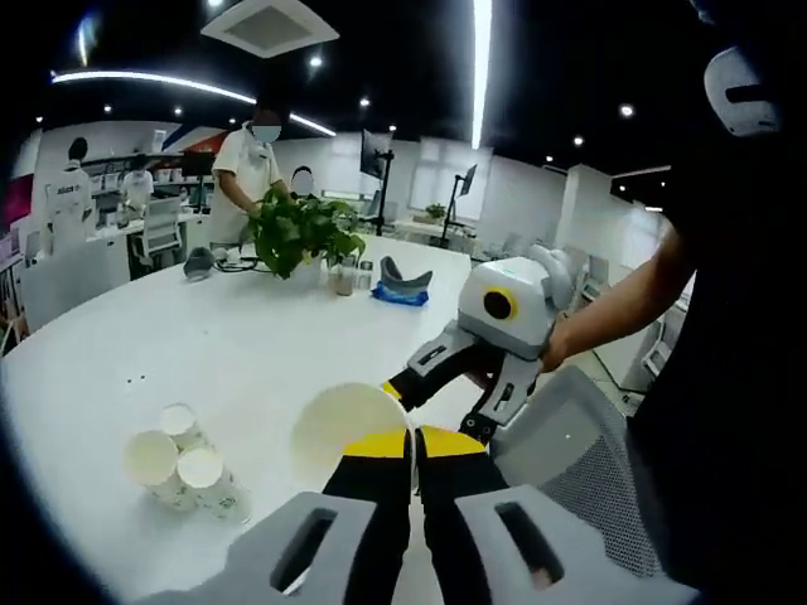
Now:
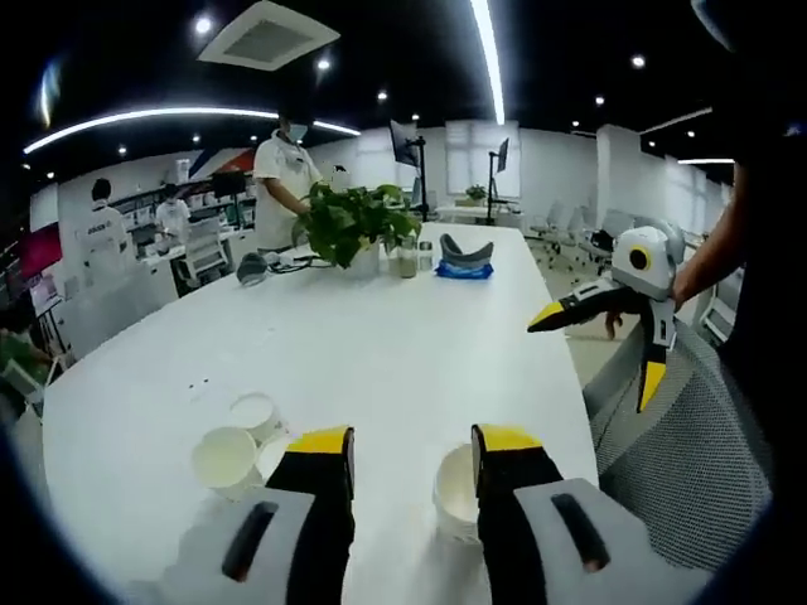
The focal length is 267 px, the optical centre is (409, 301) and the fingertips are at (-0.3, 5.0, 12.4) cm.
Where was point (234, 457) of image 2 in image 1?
[160, 459]
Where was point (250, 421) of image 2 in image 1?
[174, 428]
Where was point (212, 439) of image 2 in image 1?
[141, 440]
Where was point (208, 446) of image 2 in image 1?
[138, 446]
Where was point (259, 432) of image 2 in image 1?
[181, 440]
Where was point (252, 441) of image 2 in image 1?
[175, 447]
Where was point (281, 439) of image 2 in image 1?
[199, 449]
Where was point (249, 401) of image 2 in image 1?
[174, 409]
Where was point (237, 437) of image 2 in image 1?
[162, 442]
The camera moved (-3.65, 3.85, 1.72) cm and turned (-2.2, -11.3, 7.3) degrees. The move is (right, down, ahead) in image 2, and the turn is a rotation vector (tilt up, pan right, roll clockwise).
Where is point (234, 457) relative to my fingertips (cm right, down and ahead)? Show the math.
Match in image 1: (160, 459)
Lens distortion: too large to triangulate
Depth by eye: about 16.5 cm
Right of the camera: about -15.2 cm
Down from the camera: about 13.5 cm
From the fingertips = (right, down, depth) - fingertips = (-15.2, 13.5, 16.5) - (-0.3, 5.0, 12.4) = (-14.9, 8.5, 4.1) cm
Is that point where the fingertips would close? no
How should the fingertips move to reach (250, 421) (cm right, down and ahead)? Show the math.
Match in image 1: (174, 428)
Lens distortion: too large to triangulate
Depth by eye: about 20.4 cm
Right of the camera: about -15.3 cm
Down from the camera: about 11.5 cm
From the fingertips = (right, down, depth) - fingertips = (-15.3, 11.5, 20.4) - (-0.3, 5.0, 12.4) = (-15.0, 6.5, 8.0) cm
Is that point where the fingertips would close? no
